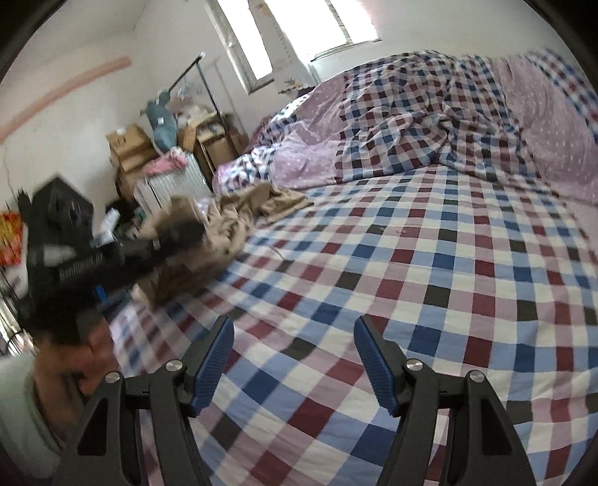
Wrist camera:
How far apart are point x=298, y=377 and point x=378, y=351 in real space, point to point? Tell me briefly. The segment joining point x=298, y=377 and point x=378, y=351 has a length of 0.103 meters.
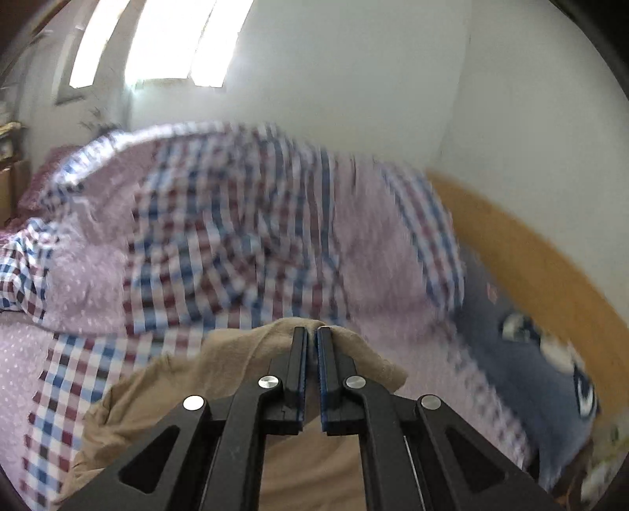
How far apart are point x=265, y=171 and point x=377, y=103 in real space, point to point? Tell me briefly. The segment joining point x=265, y=171 and point x=377, y=103 has a length of 0.741 meters.
